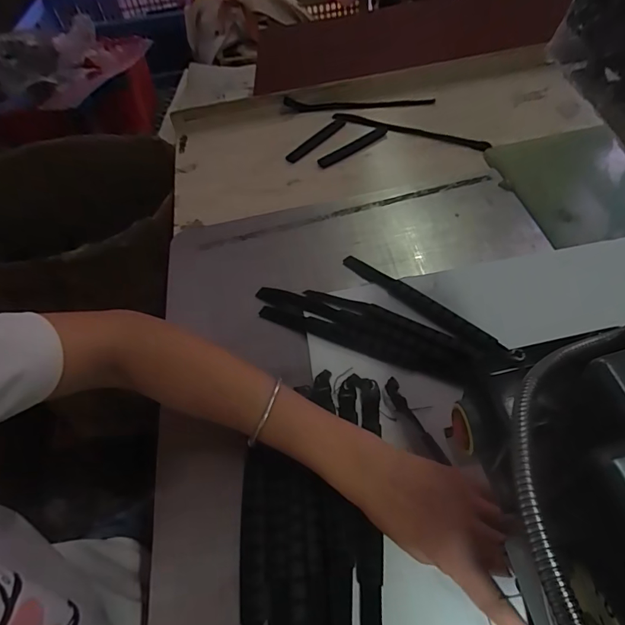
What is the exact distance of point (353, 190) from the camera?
565 mm

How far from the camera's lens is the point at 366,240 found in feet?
1.640

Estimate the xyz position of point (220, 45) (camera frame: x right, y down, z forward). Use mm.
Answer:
(-313, -938, 1653)

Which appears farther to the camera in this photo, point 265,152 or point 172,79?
point 172,79

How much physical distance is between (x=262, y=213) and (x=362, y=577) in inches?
16.90

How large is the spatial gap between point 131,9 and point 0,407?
7.511ft

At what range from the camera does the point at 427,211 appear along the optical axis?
51.4 cm

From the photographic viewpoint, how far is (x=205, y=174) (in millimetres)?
617

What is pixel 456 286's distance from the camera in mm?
442

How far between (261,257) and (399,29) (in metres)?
0.812

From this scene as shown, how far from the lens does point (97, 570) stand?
383 mm

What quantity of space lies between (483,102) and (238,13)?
4.281 ft

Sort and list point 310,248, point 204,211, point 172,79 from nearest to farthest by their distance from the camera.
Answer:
1. point 310,248
2. point 204,211
3. point 172,79

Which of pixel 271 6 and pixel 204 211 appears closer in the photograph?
pixel 204 211

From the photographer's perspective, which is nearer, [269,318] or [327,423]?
[327,423]

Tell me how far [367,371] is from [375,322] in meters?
0.053

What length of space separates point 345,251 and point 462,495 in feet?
0.977

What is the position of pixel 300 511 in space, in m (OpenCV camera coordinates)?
(-0.007, 0.146, 0.316)

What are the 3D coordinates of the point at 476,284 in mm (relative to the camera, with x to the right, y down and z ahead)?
(169, -28, 441)

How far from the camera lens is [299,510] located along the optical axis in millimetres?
316

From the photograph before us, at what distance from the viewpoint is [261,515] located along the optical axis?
320 millimetres

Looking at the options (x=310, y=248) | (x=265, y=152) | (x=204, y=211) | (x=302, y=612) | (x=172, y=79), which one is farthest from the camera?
(x=172, y=79)

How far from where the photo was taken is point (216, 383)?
331 millimetres
